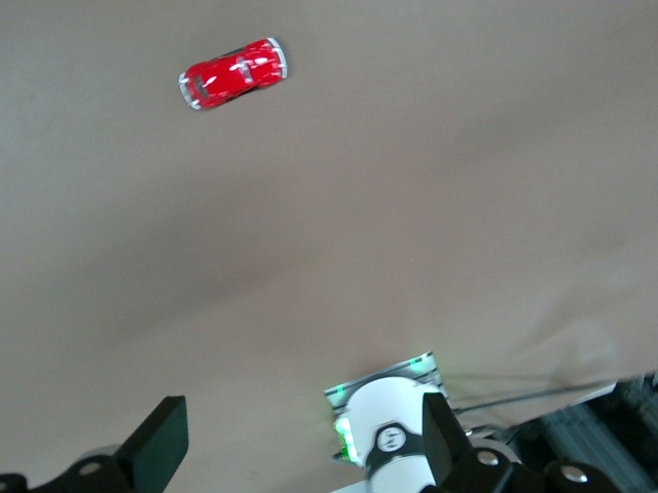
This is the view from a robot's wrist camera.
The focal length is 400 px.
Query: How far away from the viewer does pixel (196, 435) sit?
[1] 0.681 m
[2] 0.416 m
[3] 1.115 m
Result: 1
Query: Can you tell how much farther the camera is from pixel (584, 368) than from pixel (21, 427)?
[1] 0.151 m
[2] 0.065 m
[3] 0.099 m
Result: 3
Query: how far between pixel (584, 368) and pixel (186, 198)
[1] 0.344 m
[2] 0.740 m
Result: 2
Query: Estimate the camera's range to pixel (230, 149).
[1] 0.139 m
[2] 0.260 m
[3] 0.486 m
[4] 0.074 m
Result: 3
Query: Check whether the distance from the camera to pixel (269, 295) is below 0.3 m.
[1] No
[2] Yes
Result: 1
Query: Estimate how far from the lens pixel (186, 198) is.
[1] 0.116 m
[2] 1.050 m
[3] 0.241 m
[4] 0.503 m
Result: 4
